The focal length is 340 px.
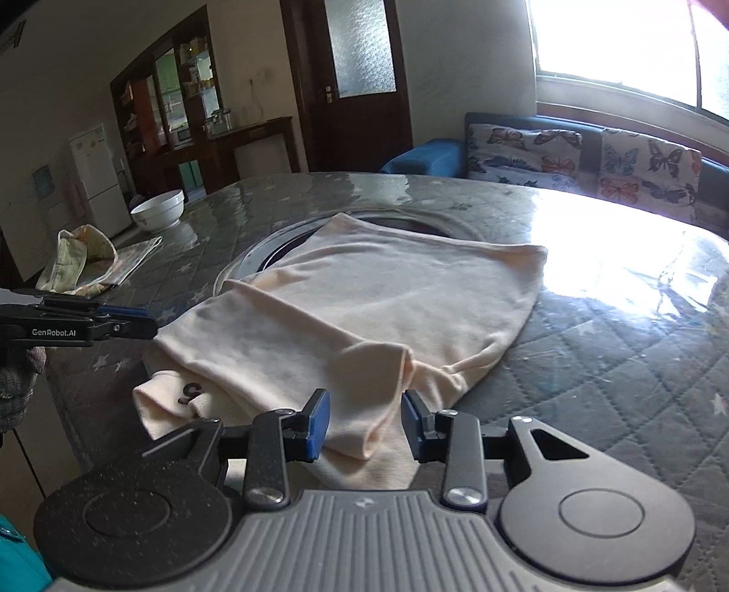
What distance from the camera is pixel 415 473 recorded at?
0.161 meters

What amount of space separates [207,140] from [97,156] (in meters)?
2.470

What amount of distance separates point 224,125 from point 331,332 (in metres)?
2.713

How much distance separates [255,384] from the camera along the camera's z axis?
0.220 metres

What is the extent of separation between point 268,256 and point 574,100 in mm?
2460

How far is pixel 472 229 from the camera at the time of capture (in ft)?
1.352

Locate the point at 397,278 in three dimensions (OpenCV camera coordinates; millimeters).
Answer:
(31, -35, 329)

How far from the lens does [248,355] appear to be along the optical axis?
0.820 feet

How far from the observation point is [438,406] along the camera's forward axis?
0.621 ft

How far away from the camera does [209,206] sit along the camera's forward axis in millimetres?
688

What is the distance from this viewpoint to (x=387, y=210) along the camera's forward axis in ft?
1.631

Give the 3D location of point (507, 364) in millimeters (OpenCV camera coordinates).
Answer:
(101, 35, 223)

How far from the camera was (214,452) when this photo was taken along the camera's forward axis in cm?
7.1

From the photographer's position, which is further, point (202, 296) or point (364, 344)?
point (202, 296)

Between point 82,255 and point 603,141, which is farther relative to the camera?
point 603,141

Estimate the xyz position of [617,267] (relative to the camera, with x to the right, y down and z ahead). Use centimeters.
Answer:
(28.9, -5.5, 30.6)

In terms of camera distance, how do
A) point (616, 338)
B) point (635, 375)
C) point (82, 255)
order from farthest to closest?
1. point (82, 255)
2. point (616, 338)
3. point (635, 375)

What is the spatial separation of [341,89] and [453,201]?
7.618ft

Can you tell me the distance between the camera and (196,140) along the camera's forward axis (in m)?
2.783

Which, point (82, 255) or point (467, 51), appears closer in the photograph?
point (82, 255)

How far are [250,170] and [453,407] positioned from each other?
112.82 inches

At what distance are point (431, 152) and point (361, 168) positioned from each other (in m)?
1.089

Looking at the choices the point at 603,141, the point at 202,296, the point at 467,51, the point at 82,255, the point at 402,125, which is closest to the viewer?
the point at 202,296
